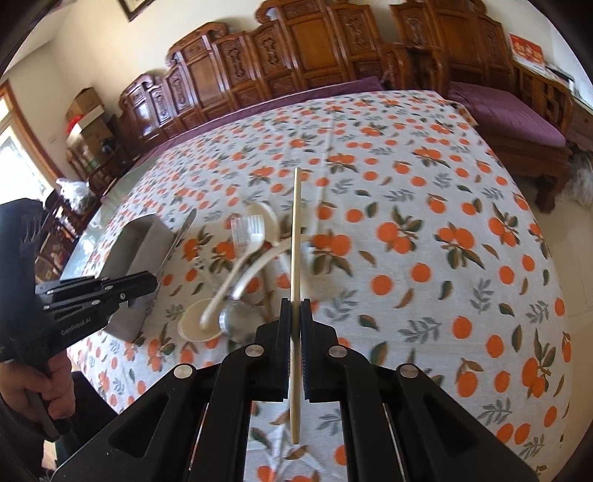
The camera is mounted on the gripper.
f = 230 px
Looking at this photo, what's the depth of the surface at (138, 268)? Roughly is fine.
About 27 centimeters

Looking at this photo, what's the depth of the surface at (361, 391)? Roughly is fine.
About 6 centimeters

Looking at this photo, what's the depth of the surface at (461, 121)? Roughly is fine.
About 32 centimeters

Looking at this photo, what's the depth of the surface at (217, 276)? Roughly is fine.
About 27 centimeters

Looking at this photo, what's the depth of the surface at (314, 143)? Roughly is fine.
About 39 centimeters

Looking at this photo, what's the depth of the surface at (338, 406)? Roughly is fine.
About 15 centimeters

